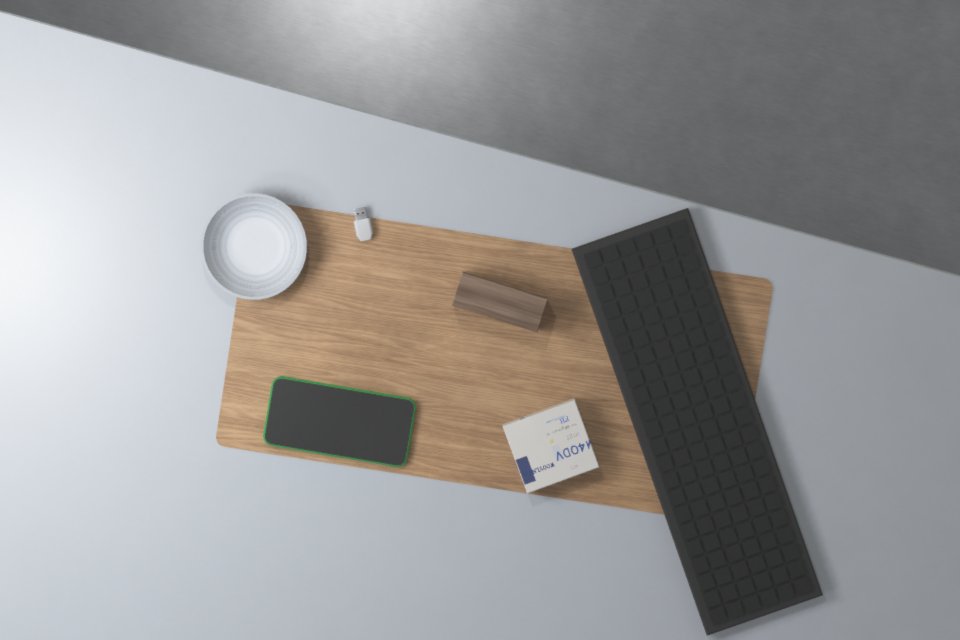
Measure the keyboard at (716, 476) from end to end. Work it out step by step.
Actual size: about 43.2 cm
Edge pixels: (629, 228), (764, 614)
Apparent size = sqrt((764 - 629)^2 + (614 - 228)^2) = 409 px
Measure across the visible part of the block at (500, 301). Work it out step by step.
Actual size: about 9.3 cm
Edge pixels: (457, 288), (542, 315)
Apparent size = sqrt((542 - 457)^2 + (315 - 288)^2) = 89 px
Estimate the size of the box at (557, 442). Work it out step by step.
Actual size: about 8.0 cm
Edge pixels: (515, 458), (586, 432)
Apparent size = sqrt((586 - 515)^2 + (458 - 432)^2) = 76 px
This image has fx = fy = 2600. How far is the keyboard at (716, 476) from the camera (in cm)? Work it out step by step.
Depth = focal length * actual size / apparent size = 2600 * 43.2 / 409 = 274.6 cm
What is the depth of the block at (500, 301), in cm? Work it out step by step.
Depth = focal length * actual size / apparent size = 2600 * 9.3 / 89 = 271.7 cm
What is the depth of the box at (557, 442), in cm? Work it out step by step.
Depth = focal length * actual size / apparent size = 2600 * 8.0 / 76 = 273.7 cm
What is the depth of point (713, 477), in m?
2.742
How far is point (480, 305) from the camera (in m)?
2.704
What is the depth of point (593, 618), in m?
2.766
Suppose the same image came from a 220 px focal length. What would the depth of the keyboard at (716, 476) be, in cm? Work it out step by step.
Depth = focal length * actual size / apparent size = 220 * 43.2 / 409 = 23.2 cm
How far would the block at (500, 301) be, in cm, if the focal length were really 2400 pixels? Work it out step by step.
Depth = focal length * actual size / apparent size = 2400 * 9.3 / 89 = 250.8 cm
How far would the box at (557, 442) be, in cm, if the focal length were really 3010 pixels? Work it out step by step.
Depth = focal length * actual size / apparent size = 3010 * 8.0 / 76 = 316.8 cm
